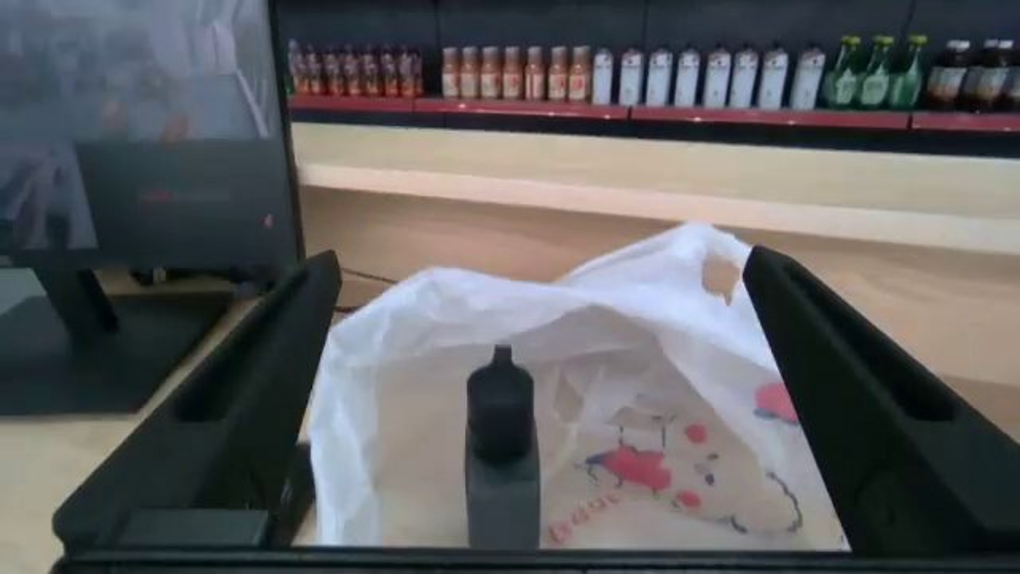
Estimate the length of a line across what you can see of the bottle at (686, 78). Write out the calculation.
Physical span: about 16.5 cm
Endpoints: (684, 105), (690, 45)
Apparent span = sqrt((690 - 684)^2 + (105 - 45)^2) = 60 px
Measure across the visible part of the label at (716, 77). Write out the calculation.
Physical span: about 14.6 cm
Endpoints: (713, 106), (720, 53)
Apparent span = sqrt((720 - 713)^2 + (106 - 53)^2) = 53 px
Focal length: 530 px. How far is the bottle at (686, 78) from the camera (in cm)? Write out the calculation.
Distance from the camera = focal length * physical span / apparent span = 530 * 16.5 / 60 = 145.8 cm
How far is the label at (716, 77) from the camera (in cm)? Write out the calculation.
Distance from the camera = focal length * physical span / apparent span = 530 * 14.6 / 53 = 146.0 cm
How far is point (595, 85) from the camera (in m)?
1.585
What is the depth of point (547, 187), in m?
0.362
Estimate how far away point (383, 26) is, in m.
1.843
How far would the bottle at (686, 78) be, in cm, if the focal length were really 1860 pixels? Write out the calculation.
Distance from the camera = focal length * physical span / apparent span = 1860 * 16.5 / 60 = 511.5 cm
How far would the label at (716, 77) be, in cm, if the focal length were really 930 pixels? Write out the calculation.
Distance from the camera = focal length * physical span / apparent span = 930 * 14.6 / 53 = 256.2 cm
